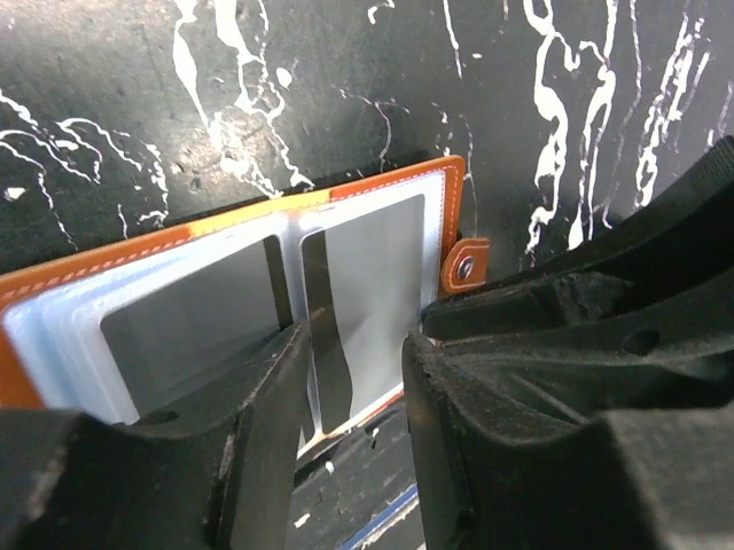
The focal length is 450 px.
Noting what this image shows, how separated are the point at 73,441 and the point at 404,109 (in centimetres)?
14.4

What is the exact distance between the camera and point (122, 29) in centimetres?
10.0

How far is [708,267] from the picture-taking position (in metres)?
0.138

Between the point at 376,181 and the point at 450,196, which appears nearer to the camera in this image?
the point at 376,181

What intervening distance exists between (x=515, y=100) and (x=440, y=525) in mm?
167

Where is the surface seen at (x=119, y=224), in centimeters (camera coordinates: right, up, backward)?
(-6.1, 1.4, -11.4)

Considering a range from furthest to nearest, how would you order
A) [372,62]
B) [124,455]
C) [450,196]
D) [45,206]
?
[450,196] > [372,62] > [45,206] > [124,455]

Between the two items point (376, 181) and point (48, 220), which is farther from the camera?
point (376, 181)

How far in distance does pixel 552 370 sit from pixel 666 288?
0.156ft

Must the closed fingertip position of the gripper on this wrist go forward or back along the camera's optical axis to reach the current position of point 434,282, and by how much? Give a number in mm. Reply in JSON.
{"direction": "forward", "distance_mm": 33}

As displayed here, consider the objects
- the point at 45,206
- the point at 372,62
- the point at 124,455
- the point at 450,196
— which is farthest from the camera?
the point at 450,196

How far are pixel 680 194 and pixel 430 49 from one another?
92 mm

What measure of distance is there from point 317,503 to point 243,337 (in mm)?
111

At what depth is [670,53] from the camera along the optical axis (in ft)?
0.809

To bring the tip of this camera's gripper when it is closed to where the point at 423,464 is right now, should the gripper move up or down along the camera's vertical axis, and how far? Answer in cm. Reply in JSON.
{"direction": "down", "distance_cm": 2.1}

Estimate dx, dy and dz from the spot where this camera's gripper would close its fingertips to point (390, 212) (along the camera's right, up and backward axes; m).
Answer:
(0.013, 0.041, -0.005)

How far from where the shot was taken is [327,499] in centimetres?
21.0

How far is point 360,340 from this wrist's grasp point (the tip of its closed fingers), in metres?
0.021

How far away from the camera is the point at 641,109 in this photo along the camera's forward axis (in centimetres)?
24.9

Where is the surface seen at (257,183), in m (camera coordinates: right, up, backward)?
(-0.030, 0.028, -0.132)

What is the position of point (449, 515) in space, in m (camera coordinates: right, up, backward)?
(0.014, -0.037, -0.070)

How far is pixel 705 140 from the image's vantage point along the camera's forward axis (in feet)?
1.047

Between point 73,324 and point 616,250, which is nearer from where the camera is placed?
point 73,324

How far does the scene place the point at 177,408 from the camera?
0.259ft

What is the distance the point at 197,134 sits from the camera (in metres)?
0.117

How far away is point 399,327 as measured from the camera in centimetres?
18.0

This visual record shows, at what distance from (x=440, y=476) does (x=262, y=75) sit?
108mm
